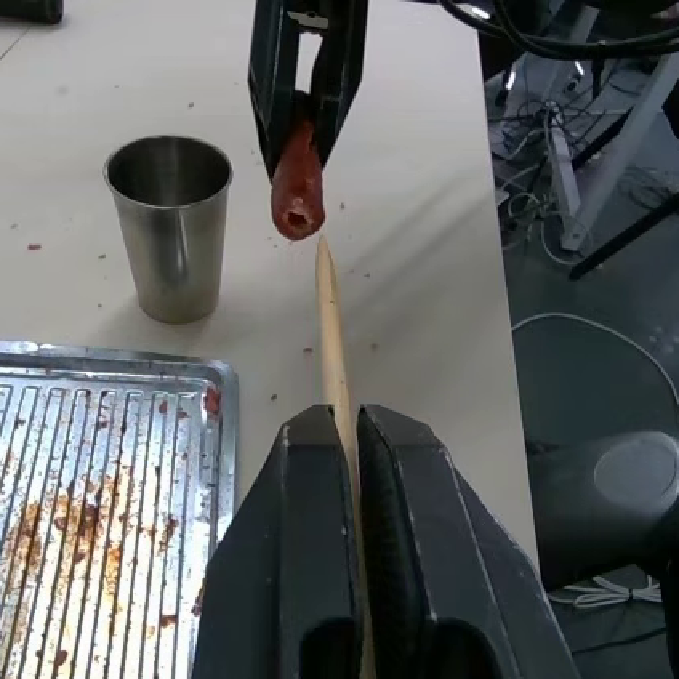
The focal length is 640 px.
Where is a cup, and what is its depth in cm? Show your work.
Position in the image: (168, 183)
Edge pixels: (168, 136), (168, 322)
Apparent size = 322 − 136 = 186 px
Actual size ≈ 9.4 cm
Depth = focal length × actual size / apparent size = 640 × 9.4 / 186 = 32.3 cm
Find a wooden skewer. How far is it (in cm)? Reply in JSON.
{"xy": [332, 351], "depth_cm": 12.3}
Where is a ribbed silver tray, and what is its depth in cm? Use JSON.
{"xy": [23, 633], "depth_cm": 23.8}
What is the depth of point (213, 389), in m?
0.31
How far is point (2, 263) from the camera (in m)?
0.36
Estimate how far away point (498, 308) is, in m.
0.36
